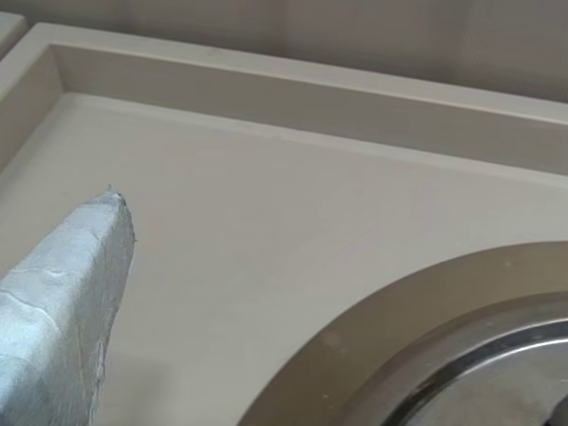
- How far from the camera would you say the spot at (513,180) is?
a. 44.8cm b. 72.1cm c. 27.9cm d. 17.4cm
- c
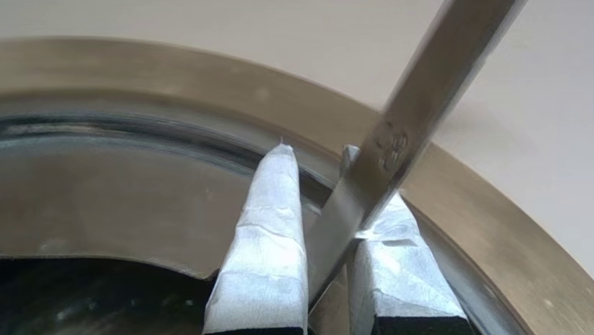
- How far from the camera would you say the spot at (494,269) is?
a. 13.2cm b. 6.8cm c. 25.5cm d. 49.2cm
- a
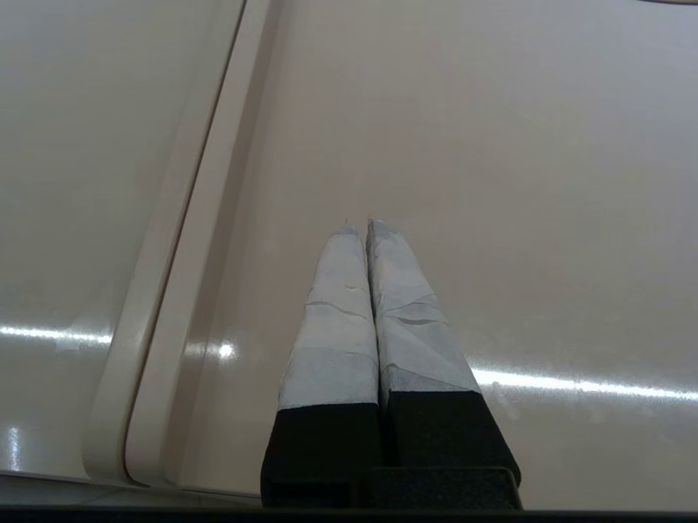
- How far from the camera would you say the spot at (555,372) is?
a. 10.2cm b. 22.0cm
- b
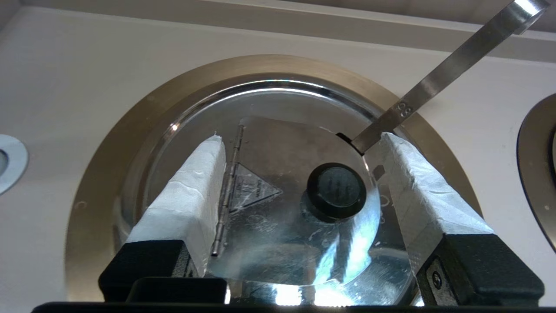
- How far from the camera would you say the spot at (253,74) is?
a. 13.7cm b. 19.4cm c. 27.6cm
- c
